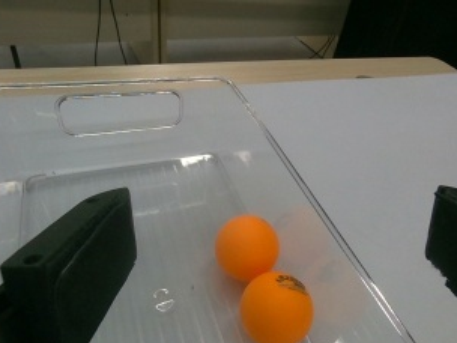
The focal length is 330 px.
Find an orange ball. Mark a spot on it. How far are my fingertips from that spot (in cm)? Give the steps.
Where the fingertips would meet: at (276, 202), depth ~ 11.4 cm
Orange ball: at (275, 306), depth ~ 16.1 cm
Ahead = object depth - fingertip depth = 16.1 - 11.4 = 4.7 cm
Right of the fingertips ~ 0.4 cm
Down from the fingertips ~ 5.4 cm
Total distance = sqrt(ahead**2 + right**2 + down**2) = sqrt(4.7**2 + 0.4**2 + 5.4**2) = 7.2 cm
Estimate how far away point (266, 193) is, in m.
0.227
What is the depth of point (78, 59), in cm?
146.9
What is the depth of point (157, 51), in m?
1.418
